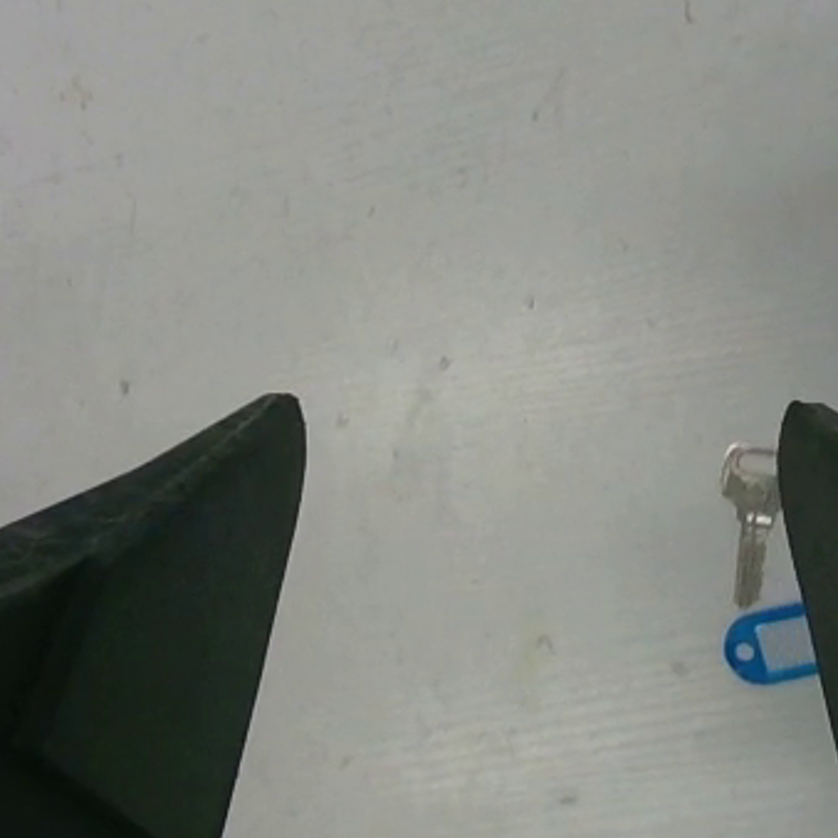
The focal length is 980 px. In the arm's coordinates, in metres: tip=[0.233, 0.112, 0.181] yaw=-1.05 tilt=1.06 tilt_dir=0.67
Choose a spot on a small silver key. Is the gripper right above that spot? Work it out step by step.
Small silver key: at (747, 488)
Where the gripper would land: (682, 448)
Error right in the image ~ 0.022 m
Error up in the image ~ -0.012 m
Image right, in the arm's axes = (cos(yaw), sin(yaw)) = (cos(-1.05), sin(-1.05)) = (0.498, -0.867)
Image up, in the arm's axes = (-sin(yaw), cos(yaw)) = (0.867, 0.498)
Move = error right * image right + error up * image up = 0.022 * (0.498, -0.867) + (-0.012) * (0.867, 0.498) = (0.001, -0.025) m
Target = tip + move = (0.233, 0.112) + (0.001, -0.025) = (0.234, 0.087) m
Length of the move = sqrt(0.001**2 + (-0.025)**2) = 0.025 m
Lined up (within 0.02 m)? 0.025 >= 0.02, so no
